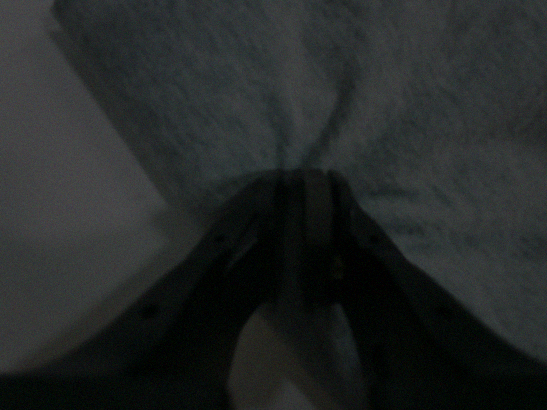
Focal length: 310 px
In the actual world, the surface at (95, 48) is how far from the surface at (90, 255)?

7.0 cm

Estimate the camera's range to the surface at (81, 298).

11.5 cm

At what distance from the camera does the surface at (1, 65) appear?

10.9 cm

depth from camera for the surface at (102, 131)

11.4 cm

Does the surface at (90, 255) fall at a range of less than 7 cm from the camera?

no

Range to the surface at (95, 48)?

10.6 cm

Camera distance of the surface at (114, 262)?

11.6 cm

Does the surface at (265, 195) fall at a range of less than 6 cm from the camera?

no

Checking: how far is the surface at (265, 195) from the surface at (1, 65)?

9.7 cm

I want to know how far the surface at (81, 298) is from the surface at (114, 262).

1.7 cm

